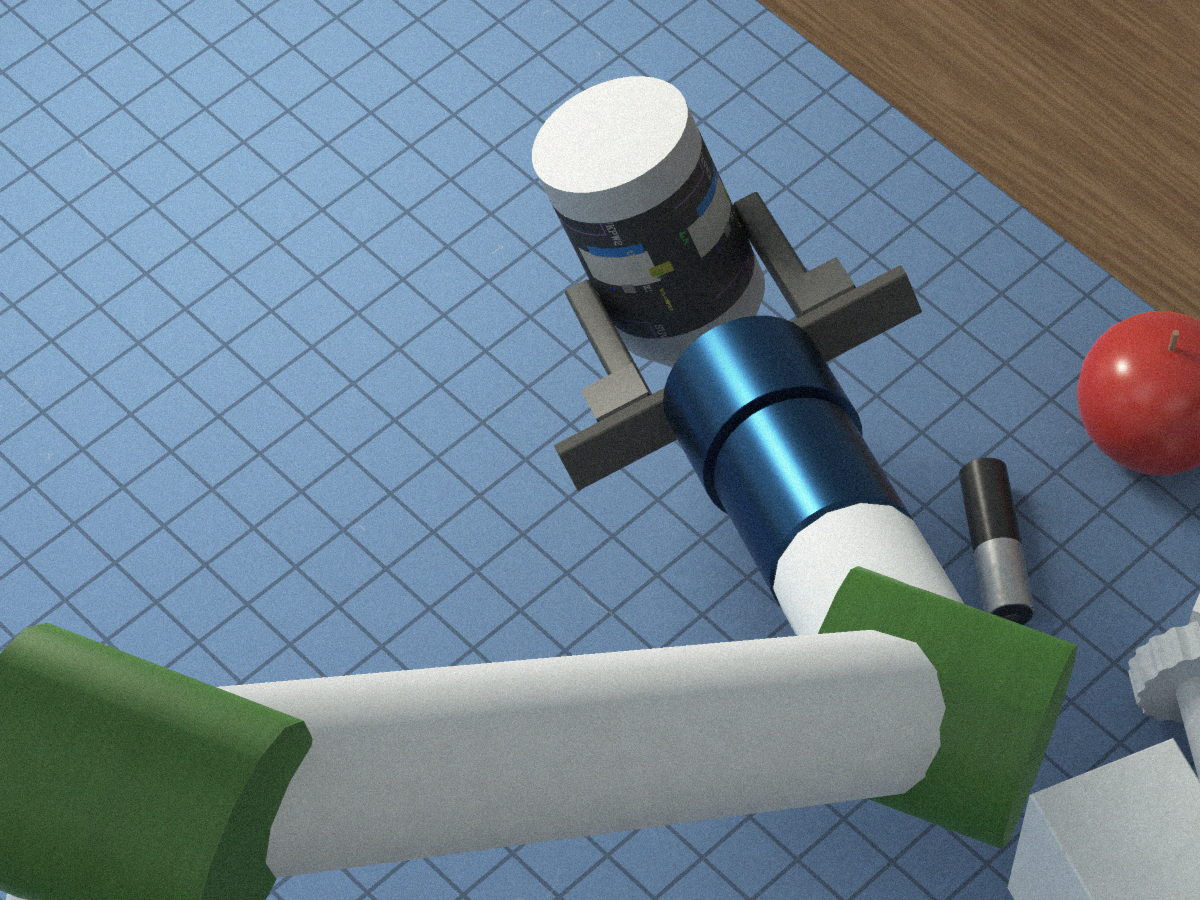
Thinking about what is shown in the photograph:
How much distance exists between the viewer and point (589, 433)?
1243 millimetres

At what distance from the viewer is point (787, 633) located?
134.1 cm

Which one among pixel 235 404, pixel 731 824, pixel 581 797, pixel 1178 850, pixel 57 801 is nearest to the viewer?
pixel 57 801

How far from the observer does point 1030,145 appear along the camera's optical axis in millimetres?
2477

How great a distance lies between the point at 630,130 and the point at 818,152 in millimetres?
221

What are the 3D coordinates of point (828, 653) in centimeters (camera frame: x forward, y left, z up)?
(106.8, -6.7, -6.0)

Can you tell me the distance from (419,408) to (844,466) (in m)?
0.268

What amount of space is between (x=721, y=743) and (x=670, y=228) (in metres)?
0.288

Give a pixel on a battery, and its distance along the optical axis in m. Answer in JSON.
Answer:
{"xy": [996, 540], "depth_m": 1.344}

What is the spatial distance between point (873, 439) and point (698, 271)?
0.475 ft

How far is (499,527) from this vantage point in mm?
1365

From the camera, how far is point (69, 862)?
0.885 metres

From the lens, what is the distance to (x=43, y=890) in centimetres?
89.5

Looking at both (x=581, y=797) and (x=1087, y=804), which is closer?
(x=581, y=797)

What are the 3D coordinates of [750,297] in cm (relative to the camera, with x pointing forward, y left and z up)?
(130.2, -5.4, 5.5)

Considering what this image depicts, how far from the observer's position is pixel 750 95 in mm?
1485

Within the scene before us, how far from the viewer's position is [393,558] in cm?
135.6

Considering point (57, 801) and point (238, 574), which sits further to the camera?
point (238, 574)
